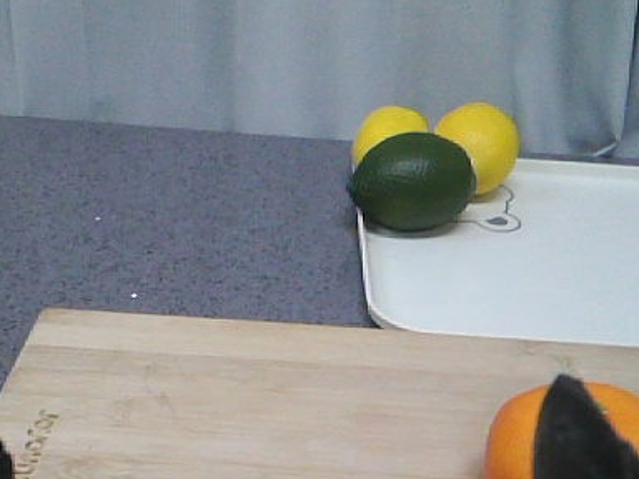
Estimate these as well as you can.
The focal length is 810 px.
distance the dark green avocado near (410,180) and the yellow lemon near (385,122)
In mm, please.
About 92 millimetres
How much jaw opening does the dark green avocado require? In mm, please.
About 77 millimetres
